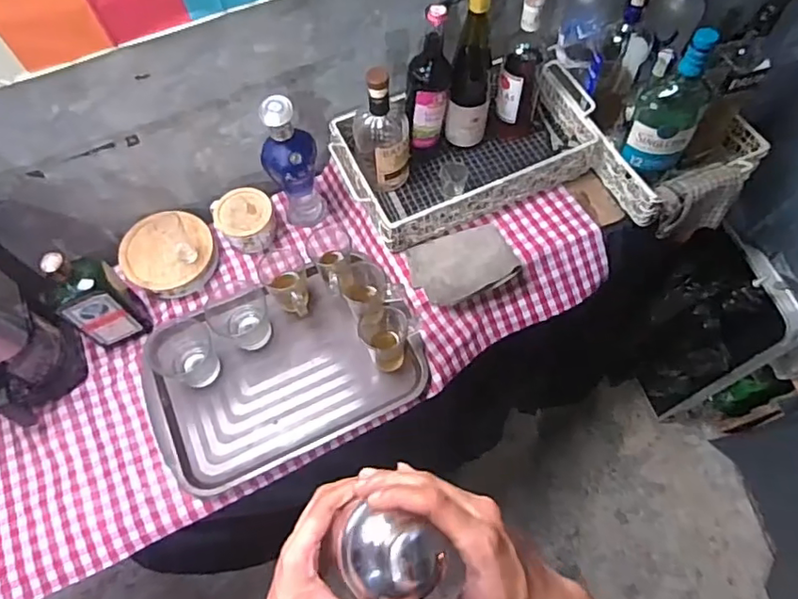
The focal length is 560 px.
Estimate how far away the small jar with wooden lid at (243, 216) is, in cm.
99.6
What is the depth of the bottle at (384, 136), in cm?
92.1
